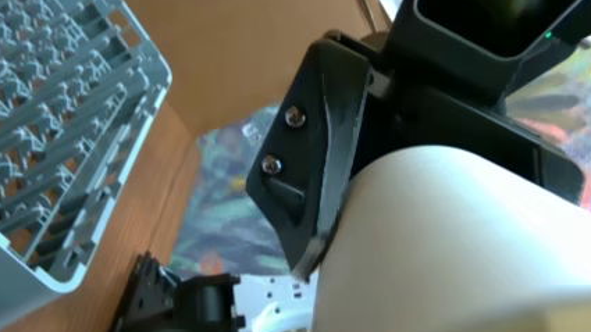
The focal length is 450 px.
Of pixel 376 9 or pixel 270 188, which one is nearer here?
pixel 270 188

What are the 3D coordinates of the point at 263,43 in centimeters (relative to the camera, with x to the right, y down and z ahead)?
(-6.3, -23.7, 88.5)

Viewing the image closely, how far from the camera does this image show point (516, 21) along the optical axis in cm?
15.2

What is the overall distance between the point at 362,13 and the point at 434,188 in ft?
2.67

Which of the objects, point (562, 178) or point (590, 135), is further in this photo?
point (590, 135)

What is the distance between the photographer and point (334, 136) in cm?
12.8

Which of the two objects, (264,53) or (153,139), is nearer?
(153,139)

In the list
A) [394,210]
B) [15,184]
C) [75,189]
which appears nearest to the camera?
[394,210]

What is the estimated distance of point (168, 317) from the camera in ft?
1.66

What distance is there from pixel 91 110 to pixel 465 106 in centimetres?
57.8

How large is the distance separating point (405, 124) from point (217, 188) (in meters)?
0.93

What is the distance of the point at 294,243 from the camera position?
0.12 m

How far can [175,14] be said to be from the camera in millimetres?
853

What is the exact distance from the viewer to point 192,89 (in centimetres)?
92.8

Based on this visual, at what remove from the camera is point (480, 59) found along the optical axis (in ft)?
0.54

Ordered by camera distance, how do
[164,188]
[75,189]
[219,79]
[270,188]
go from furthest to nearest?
[219,79] → [164,188] → [75,189] → [270,188]

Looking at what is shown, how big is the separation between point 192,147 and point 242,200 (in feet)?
0.64

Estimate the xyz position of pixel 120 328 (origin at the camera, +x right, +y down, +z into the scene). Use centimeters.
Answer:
(-20.3, 18.8, 51.0)

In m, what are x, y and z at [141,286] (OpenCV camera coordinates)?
(-0.203, 0.159, 0.582)

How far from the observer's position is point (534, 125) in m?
1.01

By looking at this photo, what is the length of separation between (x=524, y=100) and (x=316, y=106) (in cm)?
97.5

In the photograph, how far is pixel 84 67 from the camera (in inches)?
25.94

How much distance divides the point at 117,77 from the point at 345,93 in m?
0.66
